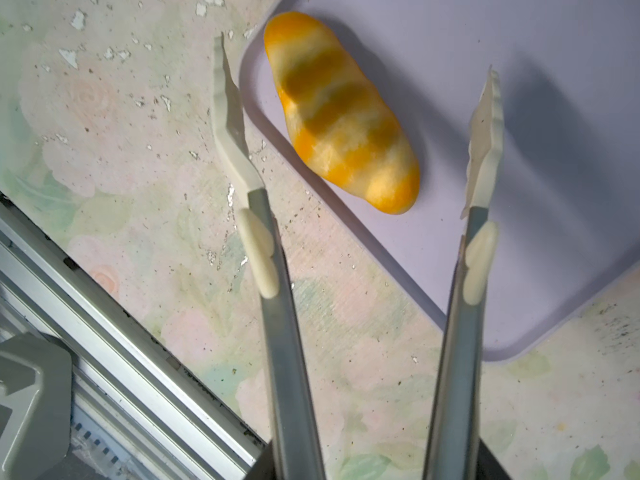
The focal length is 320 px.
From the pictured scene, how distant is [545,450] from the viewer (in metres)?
0.228

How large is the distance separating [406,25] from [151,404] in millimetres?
352

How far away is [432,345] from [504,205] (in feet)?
0.361

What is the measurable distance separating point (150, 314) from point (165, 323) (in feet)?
0.047

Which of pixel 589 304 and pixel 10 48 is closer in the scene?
pixel 589 304

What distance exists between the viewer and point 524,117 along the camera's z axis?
0.196 metres

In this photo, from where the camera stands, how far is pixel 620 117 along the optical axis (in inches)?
7.16

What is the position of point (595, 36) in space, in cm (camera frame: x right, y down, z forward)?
(16.6, -11.5, 18.0)

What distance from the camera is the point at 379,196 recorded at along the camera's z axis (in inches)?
7.79

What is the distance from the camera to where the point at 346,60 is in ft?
0.651

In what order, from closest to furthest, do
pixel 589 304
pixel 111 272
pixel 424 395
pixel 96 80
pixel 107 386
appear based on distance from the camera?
1. pixel 589 304
2. pixel 424 395
3. pixel 96 80
4. pixel 111 272
5. pixel 107 386

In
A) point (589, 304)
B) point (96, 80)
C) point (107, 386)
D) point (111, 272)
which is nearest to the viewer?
point (589, 304)

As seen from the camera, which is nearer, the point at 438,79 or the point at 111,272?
the point at 438,79

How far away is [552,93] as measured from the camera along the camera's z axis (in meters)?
0.190

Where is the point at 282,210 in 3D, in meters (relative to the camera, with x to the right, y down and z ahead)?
(-0.025, -0.019, 0.252)

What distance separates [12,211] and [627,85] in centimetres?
46.7

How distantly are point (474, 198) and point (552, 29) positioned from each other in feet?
0.563

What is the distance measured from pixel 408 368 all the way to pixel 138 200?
0.805ft

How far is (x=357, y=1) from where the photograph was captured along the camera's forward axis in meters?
0.213

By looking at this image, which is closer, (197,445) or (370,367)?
(370,367)

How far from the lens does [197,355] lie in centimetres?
29.3

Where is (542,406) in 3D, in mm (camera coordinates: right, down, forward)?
(173, 121, 223)

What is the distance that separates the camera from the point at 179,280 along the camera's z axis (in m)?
0.285
